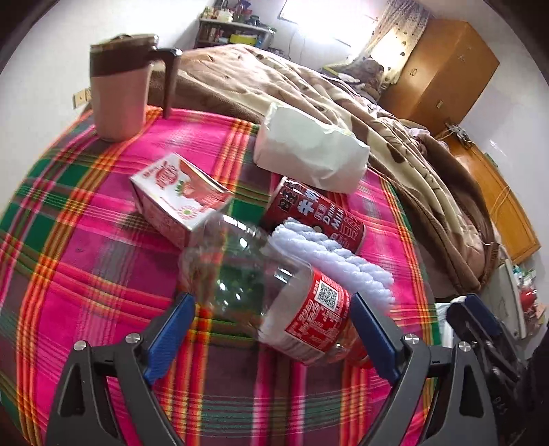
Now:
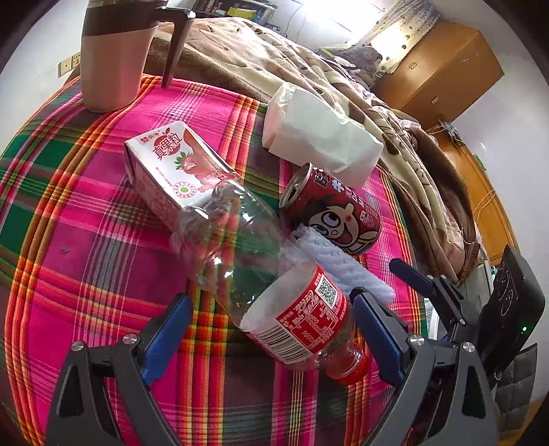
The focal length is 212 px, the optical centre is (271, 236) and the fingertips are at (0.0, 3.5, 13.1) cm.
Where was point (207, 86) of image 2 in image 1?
[204, 114]
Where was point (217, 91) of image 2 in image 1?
[213, 117]
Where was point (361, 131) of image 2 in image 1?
[346, 138]
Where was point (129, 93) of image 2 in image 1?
[135, 124]
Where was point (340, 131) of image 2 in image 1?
[324, 140]
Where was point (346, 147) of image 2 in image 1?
[332, 154]
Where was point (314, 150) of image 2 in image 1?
[298, 160]
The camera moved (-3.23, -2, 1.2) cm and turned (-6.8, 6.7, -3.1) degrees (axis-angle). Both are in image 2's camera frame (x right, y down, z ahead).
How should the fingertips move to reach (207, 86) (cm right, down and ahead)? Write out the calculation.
Same point in image 1: (204, 114)
Lens distortion: too large to triangulate
Estimated depth ≈ 21.2 cm
Right of the camera ≈ -8.3 cm
Down from the camera ≈ -19.3 cm
Offset = (right, down, depth) - fingertips = (-8.3, -19.3, 21.2) - (0.0, 3.5, 13.1) = (-8.3, -22.8, 8.1) cm
Would the fingertips close on that exact spot? no
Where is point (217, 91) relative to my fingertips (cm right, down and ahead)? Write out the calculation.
Same point in image 1: (213, 117)
Lens distortion: too large to triangulate
Estimated depth ≈ 21.6 cm
Right of the camera ≈ -6.9 cm
Down from the camera ≈ -18.5 cm
Offset = (right, down, depth) - fingertips = (-6.9, -18.5, 21.6) - (0.0, 3.5, 13.1) = (-6.9, -22.0, 8.5) cm
Would the fingertips close on that exact spot? no
